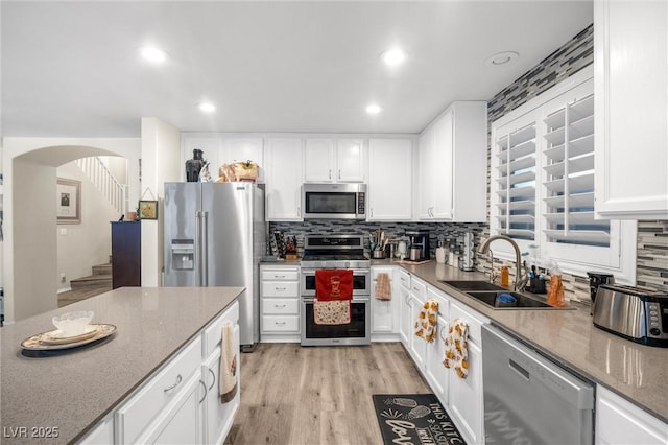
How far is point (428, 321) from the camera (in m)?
2.24
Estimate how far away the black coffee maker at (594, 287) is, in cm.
146.0
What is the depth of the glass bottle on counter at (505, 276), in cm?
220.3
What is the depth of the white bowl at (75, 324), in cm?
113.1
